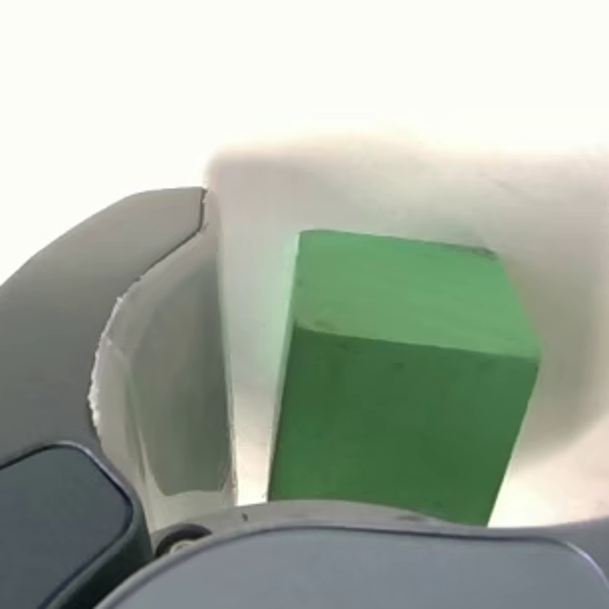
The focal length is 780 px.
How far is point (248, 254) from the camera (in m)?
0.16
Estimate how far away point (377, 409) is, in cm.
13.0
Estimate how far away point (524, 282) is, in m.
0.16
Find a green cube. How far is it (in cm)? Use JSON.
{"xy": [401, 379], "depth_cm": 12.7}
